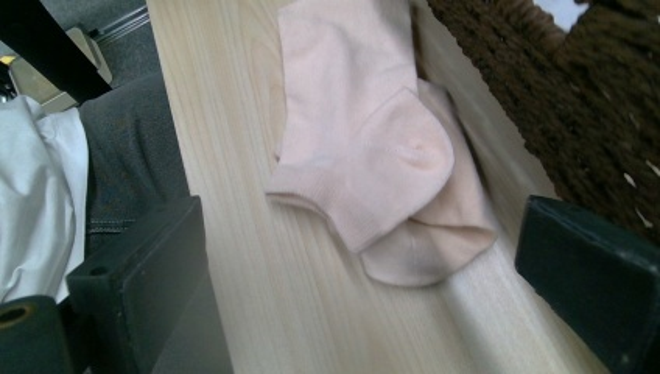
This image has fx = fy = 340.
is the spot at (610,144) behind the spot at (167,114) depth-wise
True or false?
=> false
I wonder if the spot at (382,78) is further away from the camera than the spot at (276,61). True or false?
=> false
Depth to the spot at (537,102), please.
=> The depth is 15.2 cm.
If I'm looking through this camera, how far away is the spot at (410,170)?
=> It's about 15.7 cm away.
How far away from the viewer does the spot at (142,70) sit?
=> It's about 117.1 cm away.
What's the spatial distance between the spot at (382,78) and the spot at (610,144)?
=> Straight line: 10.8 cm.
